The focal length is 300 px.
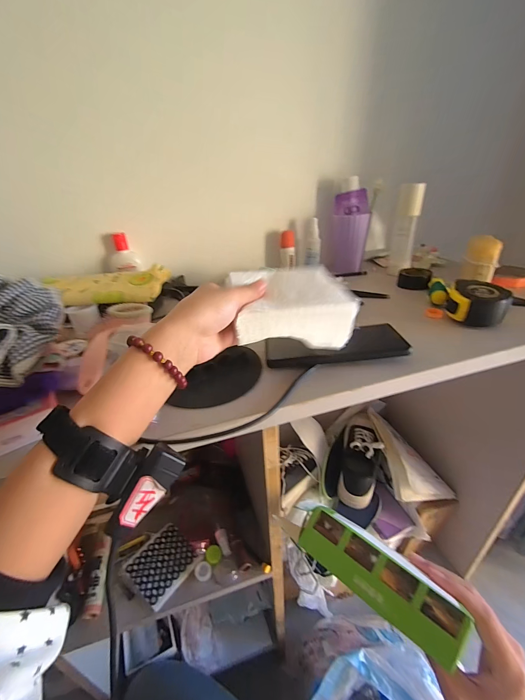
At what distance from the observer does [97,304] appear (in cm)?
46.1

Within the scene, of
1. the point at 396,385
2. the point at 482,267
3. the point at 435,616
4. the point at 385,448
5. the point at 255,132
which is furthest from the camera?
the point at 385,448

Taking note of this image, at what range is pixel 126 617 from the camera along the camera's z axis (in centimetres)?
42.9

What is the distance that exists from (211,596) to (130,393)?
16.49 inches

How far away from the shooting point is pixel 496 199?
2.398ft

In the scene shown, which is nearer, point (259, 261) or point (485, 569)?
point (259, 261)

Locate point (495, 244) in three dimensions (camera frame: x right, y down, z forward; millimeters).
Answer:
(353, -160, 481)

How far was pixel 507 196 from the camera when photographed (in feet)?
2.33

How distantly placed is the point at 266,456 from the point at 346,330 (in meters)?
0.17

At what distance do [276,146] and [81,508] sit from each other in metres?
0.67

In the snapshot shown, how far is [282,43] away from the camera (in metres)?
0.53

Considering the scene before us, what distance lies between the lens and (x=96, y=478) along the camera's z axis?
19.6cm

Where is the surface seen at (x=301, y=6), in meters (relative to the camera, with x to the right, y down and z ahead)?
(0.060, -0.550, 0.499)

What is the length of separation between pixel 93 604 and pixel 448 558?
2.969ft

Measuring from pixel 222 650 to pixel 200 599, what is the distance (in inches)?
11.48

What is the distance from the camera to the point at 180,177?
2.004ft

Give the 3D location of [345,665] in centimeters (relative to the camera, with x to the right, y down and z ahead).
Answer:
(13.2, 51.0, 48.1)

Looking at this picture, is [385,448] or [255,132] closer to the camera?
[255,132]

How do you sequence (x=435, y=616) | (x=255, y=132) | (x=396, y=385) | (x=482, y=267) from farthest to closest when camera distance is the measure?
(x=255, y=132) > (x=482, y=267) > (x=396, y=385) > (x=435, y=616)

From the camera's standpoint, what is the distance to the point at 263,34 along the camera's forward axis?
518 millimetres

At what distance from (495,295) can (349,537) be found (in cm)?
35.2

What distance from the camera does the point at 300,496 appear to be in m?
0.80

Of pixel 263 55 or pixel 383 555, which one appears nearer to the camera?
pixel 383 555
